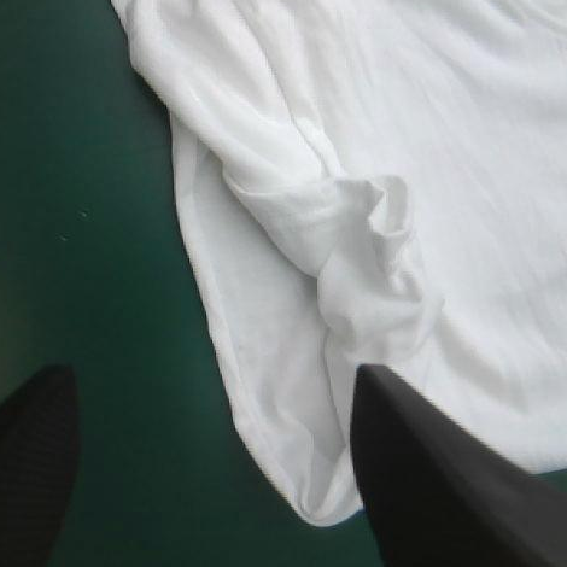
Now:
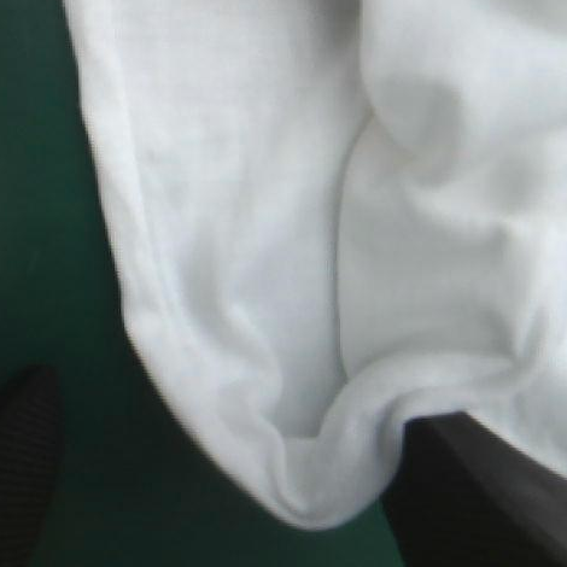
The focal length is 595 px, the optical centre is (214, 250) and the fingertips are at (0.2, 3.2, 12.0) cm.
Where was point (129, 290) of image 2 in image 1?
[235, 409]
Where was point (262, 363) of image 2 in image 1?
[301, 437]
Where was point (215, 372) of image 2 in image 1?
[278, 443]
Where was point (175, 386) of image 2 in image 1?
[259, 451]
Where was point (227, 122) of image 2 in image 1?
[271, 329]
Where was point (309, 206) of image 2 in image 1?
[312, 363]
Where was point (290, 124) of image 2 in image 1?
[297, 329]
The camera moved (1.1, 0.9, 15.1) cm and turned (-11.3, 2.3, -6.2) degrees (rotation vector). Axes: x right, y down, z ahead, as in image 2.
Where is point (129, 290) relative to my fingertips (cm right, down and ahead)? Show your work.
Same point in image 1: (235, 409)
Lens distortion: small
Corrected for the turn = (235, 409) rotated by (11.3, -2.3, 6.2) degrees = (200, 288)
Disparity in x = 200 - 129 = 71 px
Pixels from centre = 200 - 214 = -14 px
Depth = (focal length * move right - pixels from centre * move ahead) / disparity = (595 * 1.1 - (-14) * 15.1) / 71 = (654.5 - (-211.4)) / 71 = 865.9 / 71 = 12.2 cm
Right of the camera = (x - centre x) * depth / focal length = (129 - 214) * 12.2 / 595 = -1.7 cm
Down from the camera = (y - centre y) * depth / focal length = (290 - 250) * 12.2 / 595 = 0.8 cm
From the fingertips = (right, down, depth) - fingertips = (-1.7, 0.8, 12.2) - (0.2, 3.2, 12.0) = (-1.9, -2.4, 0.2) cm
If I closed now, would that point be between the fingertips? no
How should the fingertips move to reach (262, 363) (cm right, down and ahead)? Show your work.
Same point in image 1: (301, 437)
Lens distortion: small
Corrected for the turn = (301, 437) rotated by (11.3, -2.3, 6.2) degrees = (260, 320)
Disparity in y = 320 - 363 = -43 px
Pixels from centre = 320 - 250 = 70 px
Depth = (focal length * move down - pixels from centre * move ahead) / disparity = (595 * 0.9 - 70 * 15.1) / (-43) = (535.5 - 1057) / (-43) = -521.5 / (-43) = 12.1 cm
Right of the camera = (x - centre x) * depth / focal length = (262 - 214) * 12.1 / 595 = 1.0 cm
Down from the camera = (y - centre y) * depth / focal length = (363 - 250) * 12.1 / 595 = 2.3 cm
From the fingertips = (right, down, depth) - fingertips = (1.0, 2.3, 12.1) - (0.2, 3.2, 12.0) = (0.8, -0.9, 0.1) cm
If I closed now, would that point be between the fingertips? yes
